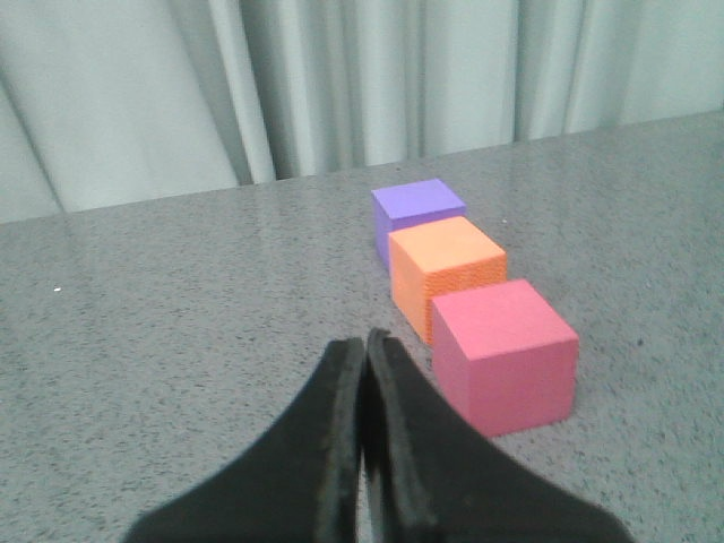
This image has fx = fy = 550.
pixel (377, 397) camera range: 3.9 inches
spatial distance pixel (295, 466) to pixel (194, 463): 10.7 inches
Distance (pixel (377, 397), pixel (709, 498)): 9.7 inches
